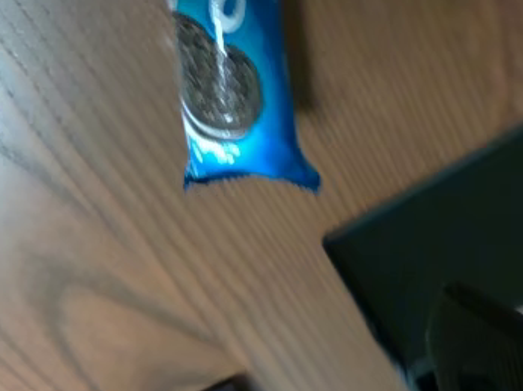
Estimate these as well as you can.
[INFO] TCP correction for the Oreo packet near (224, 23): right: 0.008 meters, then up: 0.036 meters
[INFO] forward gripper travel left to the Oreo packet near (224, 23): 0.076 meters
